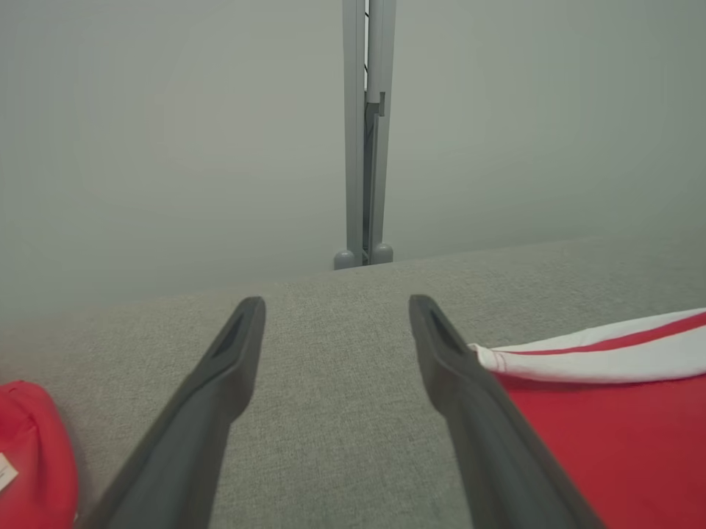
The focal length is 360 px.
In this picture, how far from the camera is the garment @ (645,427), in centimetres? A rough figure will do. 20 centimetres.
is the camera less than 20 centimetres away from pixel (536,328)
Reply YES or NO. NO.
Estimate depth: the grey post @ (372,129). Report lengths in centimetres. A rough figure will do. 59 centimetres.
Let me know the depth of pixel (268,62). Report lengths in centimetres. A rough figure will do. 50 centimetres.
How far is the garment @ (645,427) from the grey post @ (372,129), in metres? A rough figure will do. 0.52 metres.
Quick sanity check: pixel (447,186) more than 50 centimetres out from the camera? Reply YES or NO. YES.
